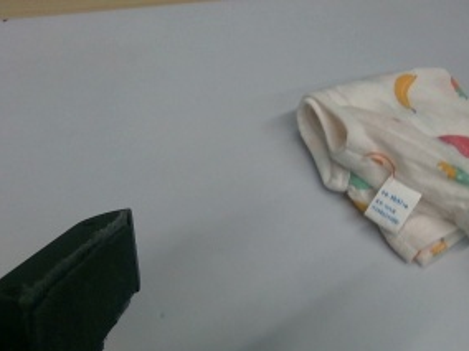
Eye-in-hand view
1. I'm curious how wide the small white label at 393,203 is. In m, please. Return JSON.
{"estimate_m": 0.021}
2. How far from the camera would you say the small white label at 393,203 is? In m, please. Return JSON.
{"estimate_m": 0.196}
3. How far into the scene is the cloth at 426,160, counting from the camera? In m, please. Return JSON.
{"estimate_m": 0.196}
